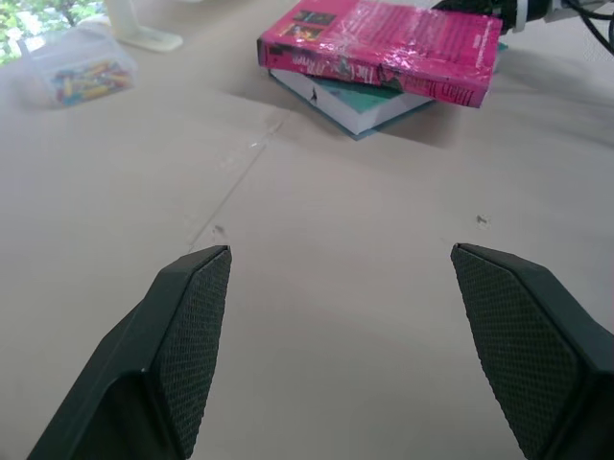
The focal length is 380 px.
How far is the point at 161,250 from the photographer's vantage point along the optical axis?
276 mm

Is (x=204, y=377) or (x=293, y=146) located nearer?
(x=204, y=377)

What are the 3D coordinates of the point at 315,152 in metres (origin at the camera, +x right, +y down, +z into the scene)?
(0.008, -0.073, 0.350)

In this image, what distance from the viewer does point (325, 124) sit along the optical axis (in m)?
0.38

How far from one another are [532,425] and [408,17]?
457mm

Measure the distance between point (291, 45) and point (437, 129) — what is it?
0.555ft

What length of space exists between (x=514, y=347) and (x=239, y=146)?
0.32 meters

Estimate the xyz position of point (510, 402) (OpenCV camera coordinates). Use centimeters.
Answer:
(4.0, 3.4, 7.3)

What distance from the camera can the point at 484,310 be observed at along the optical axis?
3.33 inches

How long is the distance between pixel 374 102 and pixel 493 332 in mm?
319

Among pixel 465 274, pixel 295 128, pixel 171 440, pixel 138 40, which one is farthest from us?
pixel 138 40

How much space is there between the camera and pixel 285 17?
421 mm

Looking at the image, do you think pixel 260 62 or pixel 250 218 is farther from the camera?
pixel 260 62

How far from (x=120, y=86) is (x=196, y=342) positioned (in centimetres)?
43.2

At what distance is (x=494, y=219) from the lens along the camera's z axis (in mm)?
290

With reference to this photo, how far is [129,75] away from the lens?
42.8 cm

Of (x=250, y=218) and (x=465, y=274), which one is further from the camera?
(x=250, y=218)

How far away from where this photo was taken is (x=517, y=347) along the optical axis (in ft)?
0.24

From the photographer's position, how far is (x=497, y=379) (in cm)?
7.8

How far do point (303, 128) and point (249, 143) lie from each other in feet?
0.18

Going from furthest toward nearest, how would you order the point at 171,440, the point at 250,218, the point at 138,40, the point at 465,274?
the point at 138,40 > the point at 250,218 > the point at 465,274 > the point at 171,440

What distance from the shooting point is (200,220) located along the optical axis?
29.5 centimetres

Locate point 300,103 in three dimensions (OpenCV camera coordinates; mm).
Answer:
(-7, -137, 407)
